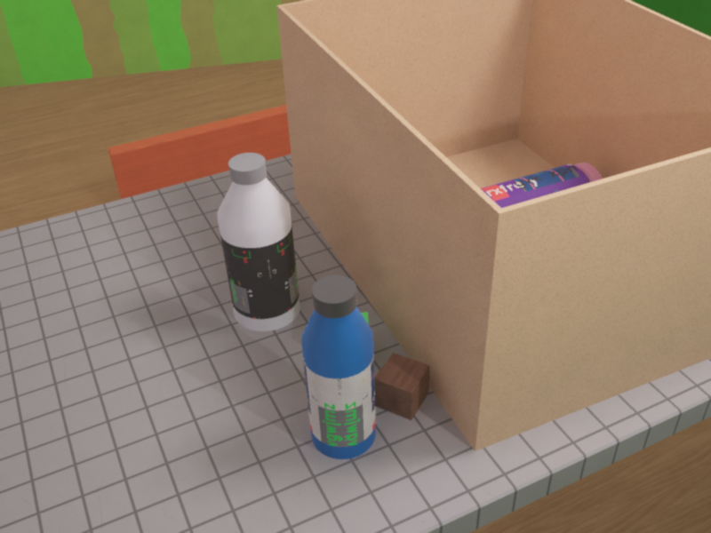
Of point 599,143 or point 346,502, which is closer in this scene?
point 346,502

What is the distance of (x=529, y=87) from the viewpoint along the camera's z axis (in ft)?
2.969

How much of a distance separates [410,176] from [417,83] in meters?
0.329

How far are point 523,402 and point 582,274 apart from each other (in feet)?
0.383

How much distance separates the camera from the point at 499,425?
579 mm

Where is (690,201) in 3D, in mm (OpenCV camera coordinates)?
(227, -44, 518)

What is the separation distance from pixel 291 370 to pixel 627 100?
0.423 metres

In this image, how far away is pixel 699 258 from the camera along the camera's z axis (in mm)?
562

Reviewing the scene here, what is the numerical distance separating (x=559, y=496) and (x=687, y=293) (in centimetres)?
102.4

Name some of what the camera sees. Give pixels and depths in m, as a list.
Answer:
- cube (402, 385): 0.596 m

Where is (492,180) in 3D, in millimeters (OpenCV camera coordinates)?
(159, -99, 884)

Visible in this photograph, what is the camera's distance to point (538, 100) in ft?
2.938

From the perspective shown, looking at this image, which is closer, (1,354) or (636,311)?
(636,311)

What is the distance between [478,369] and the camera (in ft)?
1.763

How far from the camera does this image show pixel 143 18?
9.938ft

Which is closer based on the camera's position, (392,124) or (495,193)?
(392,124)

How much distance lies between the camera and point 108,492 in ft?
1.859

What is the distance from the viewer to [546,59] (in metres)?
0.859
